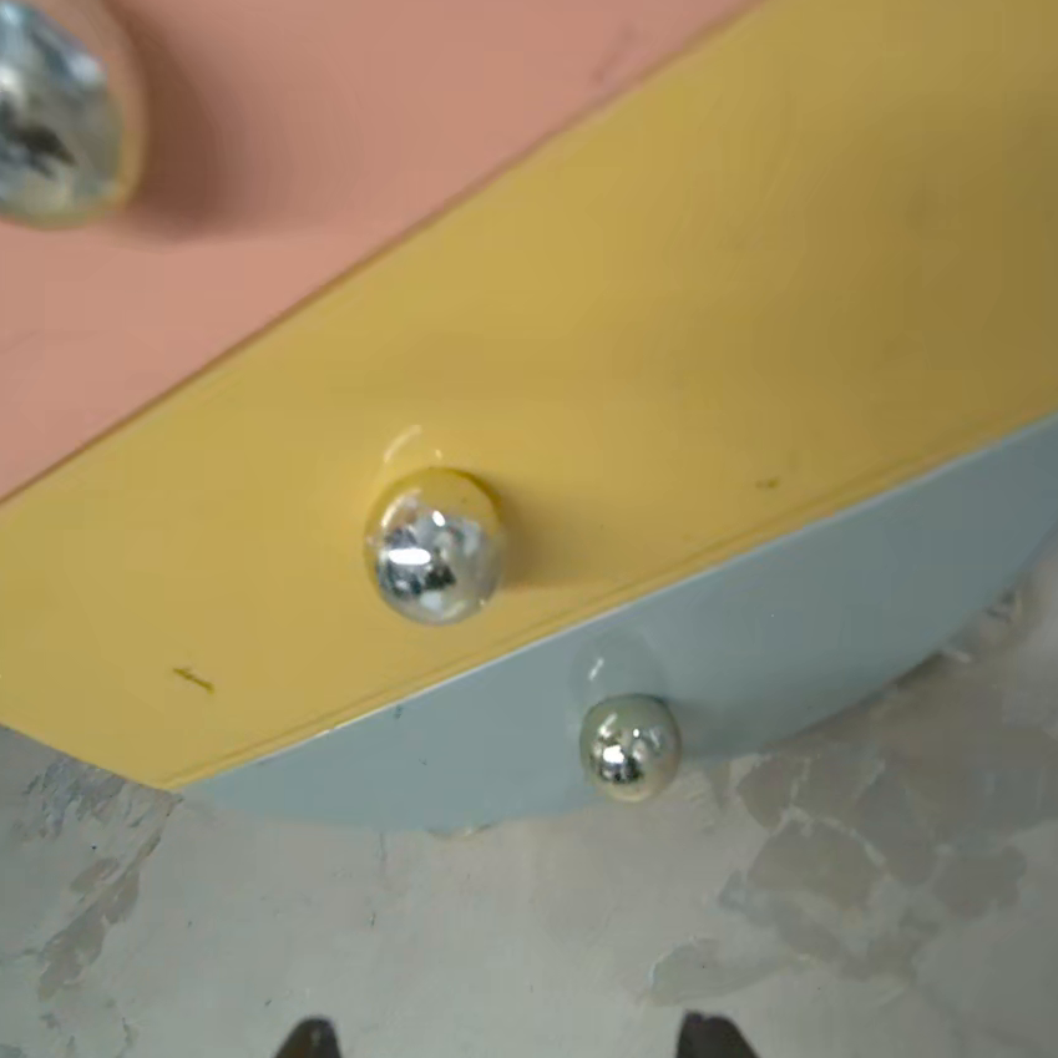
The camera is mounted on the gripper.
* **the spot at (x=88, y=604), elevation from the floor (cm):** 16.1
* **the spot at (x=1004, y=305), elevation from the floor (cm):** 14.1
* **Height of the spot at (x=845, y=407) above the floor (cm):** 13.6
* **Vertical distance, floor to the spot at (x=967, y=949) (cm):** 0.0
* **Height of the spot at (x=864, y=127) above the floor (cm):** 17.0
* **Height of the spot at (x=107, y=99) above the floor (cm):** 20.9
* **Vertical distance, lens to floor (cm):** 22.3
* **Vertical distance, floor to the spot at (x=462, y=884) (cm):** 0.0
